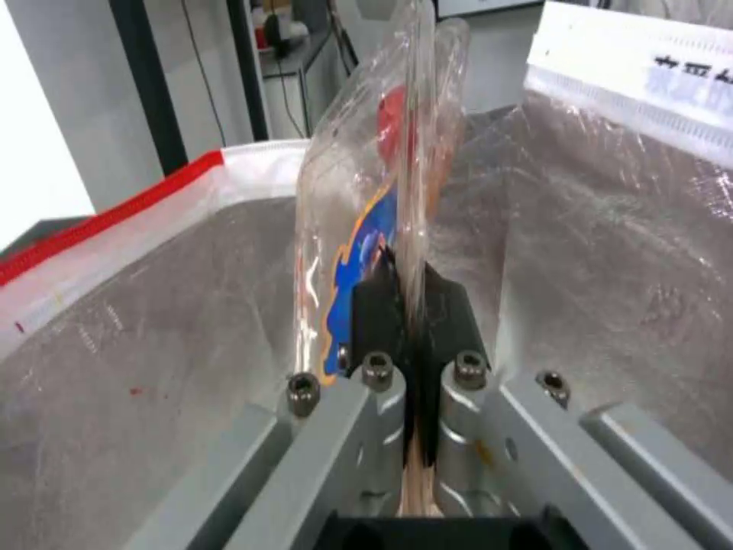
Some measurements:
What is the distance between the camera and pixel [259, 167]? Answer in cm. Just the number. 23.2
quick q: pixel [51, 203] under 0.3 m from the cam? No.
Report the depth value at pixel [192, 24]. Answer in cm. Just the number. 95.9
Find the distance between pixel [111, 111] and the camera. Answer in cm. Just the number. 72.6
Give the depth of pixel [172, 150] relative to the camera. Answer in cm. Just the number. 76.3
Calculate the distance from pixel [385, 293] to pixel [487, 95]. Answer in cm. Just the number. 314.0
